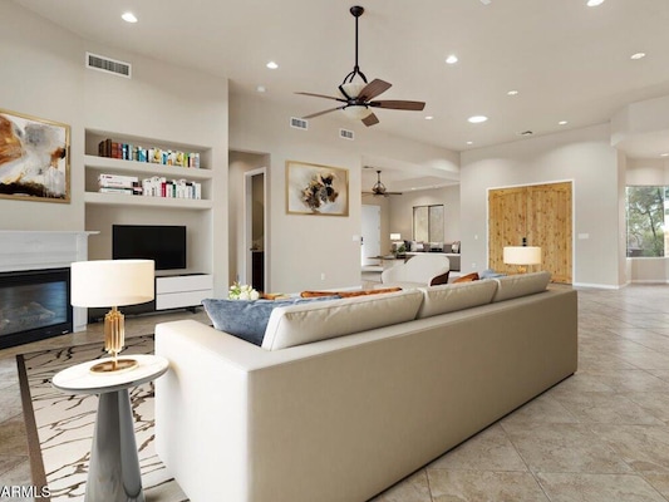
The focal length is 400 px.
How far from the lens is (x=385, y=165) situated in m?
9.37

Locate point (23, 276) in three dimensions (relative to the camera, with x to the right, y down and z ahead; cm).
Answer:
(-314, 26, 431)

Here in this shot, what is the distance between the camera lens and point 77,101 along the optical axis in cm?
480

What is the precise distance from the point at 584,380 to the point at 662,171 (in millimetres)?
8784

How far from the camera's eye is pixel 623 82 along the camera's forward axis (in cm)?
566

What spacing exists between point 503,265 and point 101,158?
843 centimetres

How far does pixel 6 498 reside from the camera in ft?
5.87

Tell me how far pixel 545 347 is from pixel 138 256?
5.03 meters

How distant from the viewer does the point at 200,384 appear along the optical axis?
1.57m

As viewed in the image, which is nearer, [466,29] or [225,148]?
[466,29]

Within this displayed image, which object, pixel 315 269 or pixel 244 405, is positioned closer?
pixel 244 405

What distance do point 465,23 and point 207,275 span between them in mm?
4527

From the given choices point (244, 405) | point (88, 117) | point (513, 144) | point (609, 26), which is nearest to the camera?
point (244, 405)

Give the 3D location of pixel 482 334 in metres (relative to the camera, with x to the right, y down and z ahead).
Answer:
(0.83, 0.46, 2.18)

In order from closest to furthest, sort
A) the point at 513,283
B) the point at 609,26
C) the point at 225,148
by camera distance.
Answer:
1. the point at 513,283
2. the point at 609,26
3. the point at 225,148

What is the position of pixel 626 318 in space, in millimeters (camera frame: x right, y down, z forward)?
(3979, 913, 5201)

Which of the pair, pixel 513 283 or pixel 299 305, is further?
pixel 513 283

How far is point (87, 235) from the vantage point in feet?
16.1

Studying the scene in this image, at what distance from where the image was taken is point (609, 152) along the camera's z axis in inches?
303

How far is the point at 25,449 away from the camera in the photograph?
220cm

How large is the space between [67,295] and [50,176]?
52.2 inches

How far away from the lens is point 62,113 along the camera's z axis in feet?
15.3

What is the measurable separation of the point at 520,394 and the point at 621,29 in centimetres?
424
